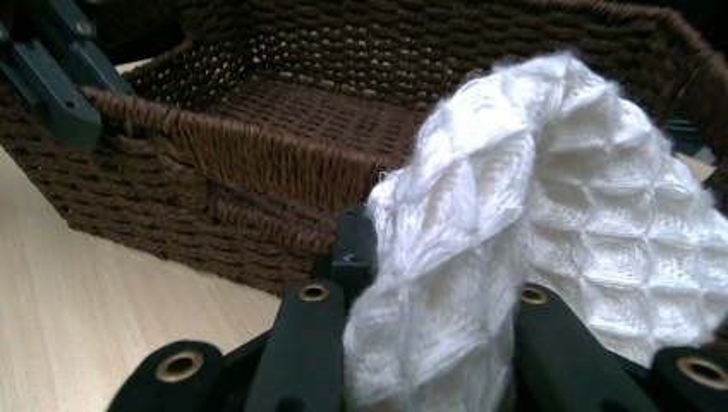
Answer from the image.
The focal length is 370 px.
Say how much deeper the surface at <95, 349> sits than the surface at <371, 237>. Use centimetres.
About 10.5 cm.

From the camera's point of view, is the surface at <428, 148> or the white cloth at <548, 224> farther away?
The white cloth at <548, 224>.

Estimate the distance from the camera to the surface at <90, 395>. Use centimetres.
About 18.2 cm.

How far into the scene is the surface at <651, 54>, counting from the camera in centimetres?
About 27.0 cm.

Between the surface at <655, 337> and the surface at <157, 62>, which is at greater depth?
The surface at <157, 62>.

How long would a straight line from the surface at <428, 148> to the white cloth at <548, 224> be in centimetres?
About 4.5 cm.

Estimate the real-world distance between the surface at <157, 62> and the surface at <651, 54>. Use centimetres.
About 37.6 cm.

